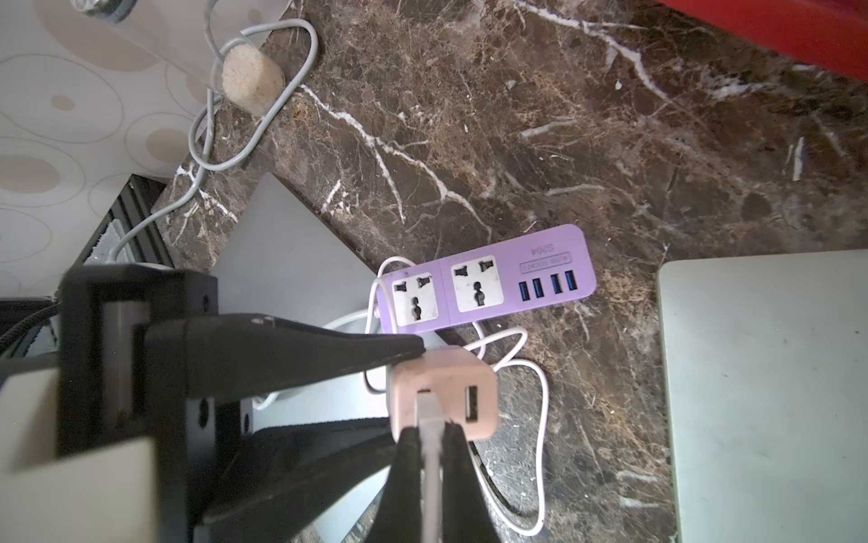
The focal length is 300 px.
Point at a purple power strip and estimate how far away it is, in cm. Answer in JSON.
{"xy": [540, 264], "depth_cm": 21.2}
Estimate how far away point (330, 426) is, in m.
0.131
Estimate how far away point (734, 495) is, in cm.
18.2
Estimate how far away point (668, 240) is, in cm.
21.6
